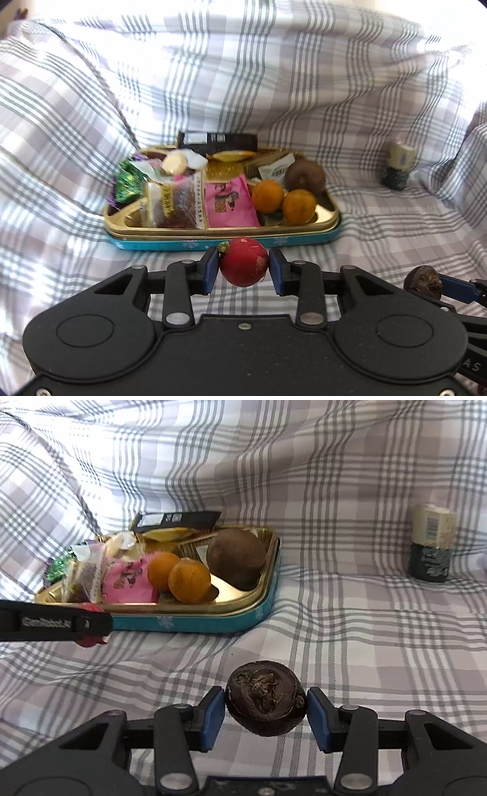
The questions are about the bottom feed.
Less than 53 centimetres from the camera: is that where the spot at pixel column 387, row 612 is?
Yes
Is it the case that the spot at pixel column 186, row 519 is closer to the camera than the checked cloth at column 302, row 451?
No
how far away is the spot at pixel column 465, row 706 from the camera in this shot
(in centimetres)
It's about 18 centimetres away.
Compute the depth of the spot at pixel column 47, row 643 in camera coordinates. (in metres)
That's 0.29 metres.
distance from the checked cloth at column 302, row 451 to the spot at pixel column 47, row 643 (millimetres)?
approx 360 millimetres
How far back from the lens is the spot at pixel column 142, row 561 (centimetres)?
32 centimetres.
